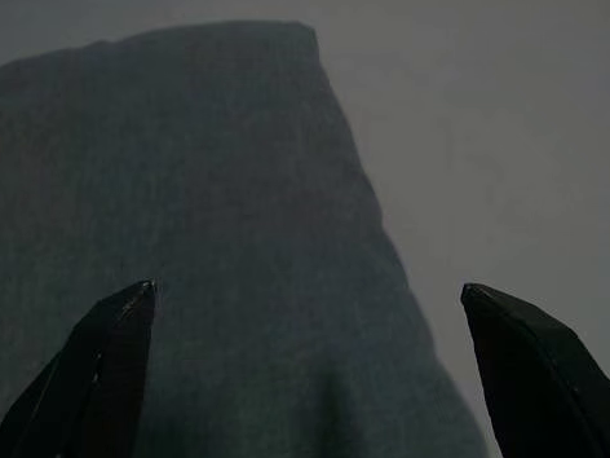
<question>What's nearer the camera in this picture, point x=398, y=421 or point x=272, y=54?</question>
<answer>point x=398, y=421</answer>
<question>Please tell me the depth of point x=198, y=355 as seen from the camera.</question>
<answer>about 8.3in</answer>
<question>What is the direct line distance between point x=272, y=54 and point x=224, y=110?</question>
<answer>about 2.9in</answer>
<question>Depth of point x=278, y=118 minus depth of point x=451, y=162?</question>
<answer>about -6.2in</answer>
